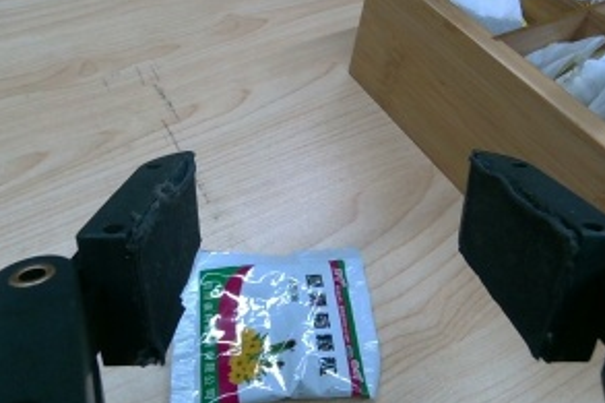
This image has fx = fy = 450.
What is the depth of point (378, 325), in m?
0.192
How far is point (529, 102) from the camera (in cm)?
18.5
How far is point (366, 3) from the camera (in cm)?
25.1
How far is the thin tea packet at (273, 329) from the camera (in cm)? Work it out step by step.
Actual size ~ 5.9 cm
Edges: (272, 258), (274, 400)
Size in pixels = sqrt((274 - 272)**2 + (400 - 258)**2) = 142 px
Distance from the camera = focal length * actual size / size in pixels = 450 * 5.9 / 142 = 18.7 cm
